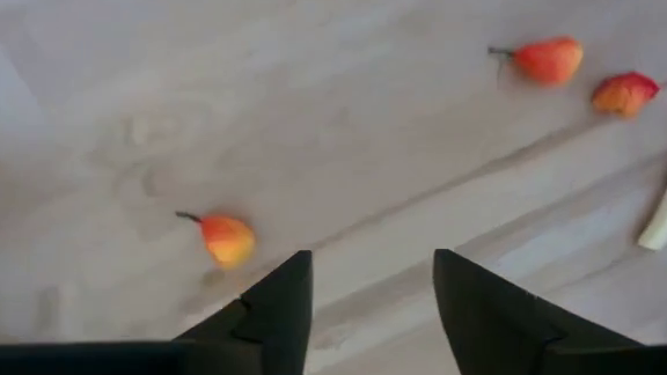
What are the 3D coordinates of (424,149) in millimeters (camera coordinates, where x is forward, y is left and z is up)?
(255, -62, 26)

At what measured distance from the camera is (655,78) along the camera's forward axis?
266 mm

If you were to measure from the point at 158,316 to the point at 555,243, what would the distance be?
11.76 inches

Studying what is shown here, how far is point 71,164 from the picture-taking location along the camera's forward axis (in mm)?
228

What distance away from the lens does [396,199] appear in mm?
261

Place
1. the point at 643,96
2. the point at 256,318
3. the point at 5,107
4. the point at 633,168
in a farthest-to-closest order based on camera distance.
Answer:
the point at 633,168 → the point at 643,96 → the point at 5,107 → the point at 256,318

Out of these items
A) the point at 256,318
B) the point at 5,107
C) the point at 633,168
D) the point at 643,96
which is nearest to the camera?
the point at 256,318

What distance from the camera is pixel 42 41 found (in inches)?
8.33

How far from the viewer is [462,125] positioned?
0.836 feet

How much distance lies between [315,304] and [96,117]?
187mm

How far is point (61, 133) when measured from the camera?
8.80 inches

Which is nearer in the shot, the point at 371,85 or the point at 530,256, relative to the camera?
the point at 371,85

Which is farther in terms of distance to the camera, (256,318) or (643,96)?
(643,96)

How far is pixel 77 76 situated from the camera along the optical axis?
0.218 meters

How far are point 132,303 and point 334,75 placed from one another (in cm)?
20.4

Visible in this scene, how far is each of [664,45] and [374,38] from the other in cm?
20.8

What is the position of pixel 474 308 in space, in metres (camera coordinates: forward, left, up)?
(0.080, -0.030, -0.026)

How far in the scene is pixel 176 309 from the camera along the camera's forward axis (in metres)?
0.258

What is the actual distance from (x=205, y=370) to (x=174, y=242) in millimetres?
228

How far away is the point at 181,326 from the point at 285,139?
0.152 metres

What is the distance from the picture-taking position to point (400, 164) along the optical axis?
0.839ft

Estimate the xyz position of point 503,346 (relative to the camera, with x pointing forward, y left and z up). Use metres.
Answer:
(0.069, -0.032, -0.030)
